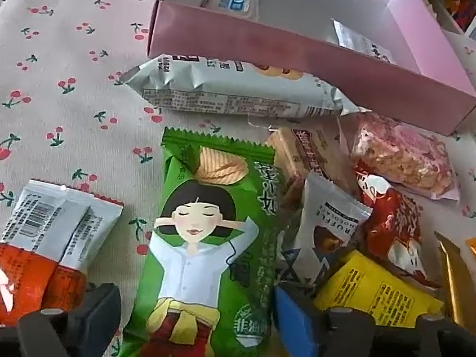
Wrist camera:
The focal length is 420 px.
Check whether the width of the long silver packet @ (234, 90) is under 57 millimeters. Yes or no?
yes
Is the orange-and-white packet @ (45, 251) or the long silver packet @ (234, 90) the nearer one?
the orange-and-white packet
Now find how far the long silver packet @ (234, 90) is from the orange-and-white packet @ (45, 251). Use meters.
about 0.127 meters
